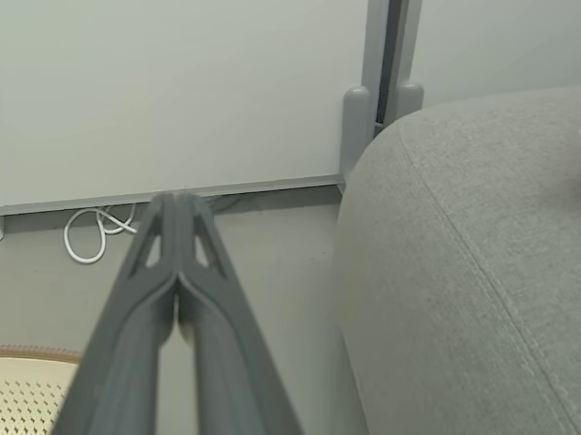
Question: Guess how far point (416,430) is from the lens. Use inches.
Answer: 12.8in

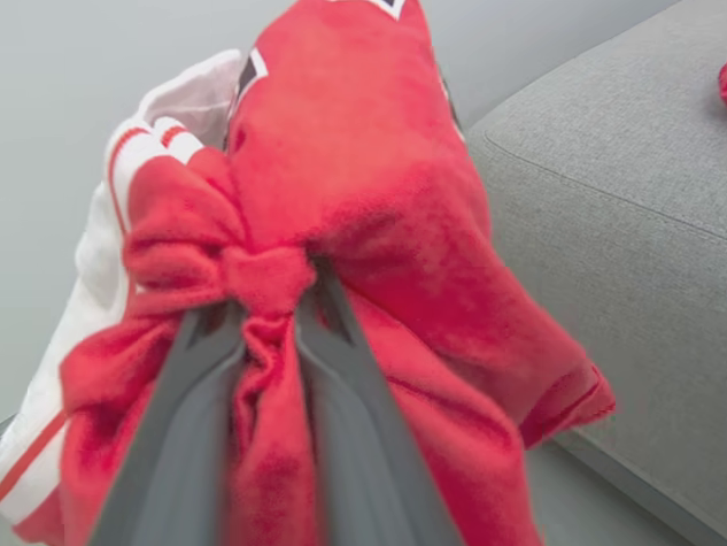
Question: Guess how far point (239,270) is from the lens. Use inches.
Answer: 3.2in

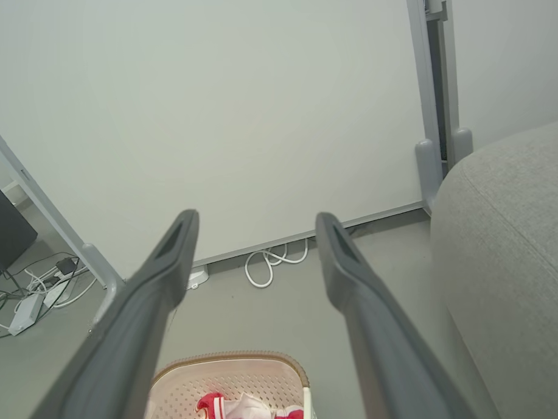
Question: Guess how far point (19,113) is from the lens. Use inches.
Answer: 25.5in

